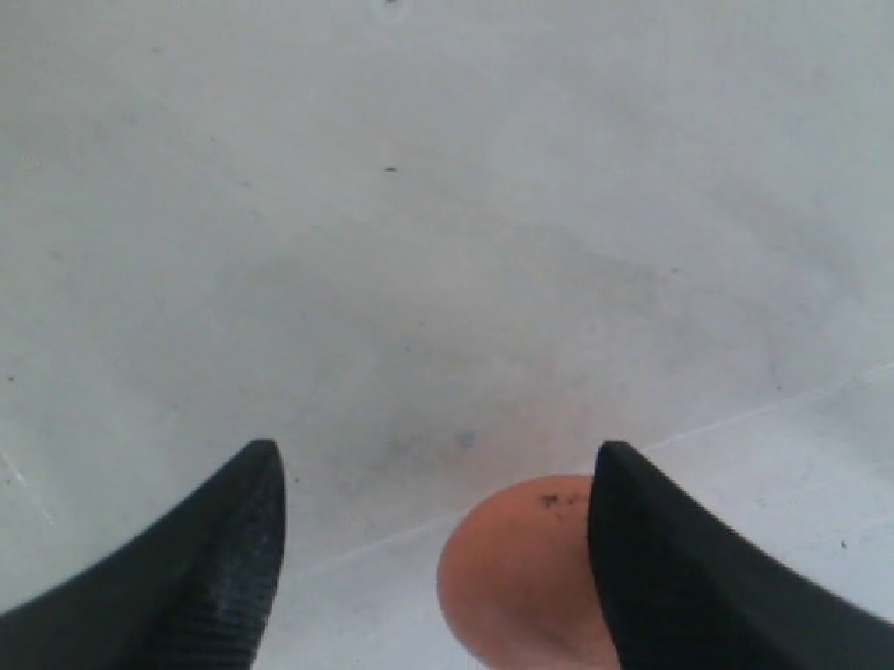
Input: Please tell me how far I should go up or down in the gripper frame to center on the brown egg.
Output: 1.7 cm down.
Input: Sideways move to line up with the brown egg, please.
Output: 1.3 cm right.
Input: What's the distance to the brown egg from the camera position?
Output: Roughly 12.1 cm.
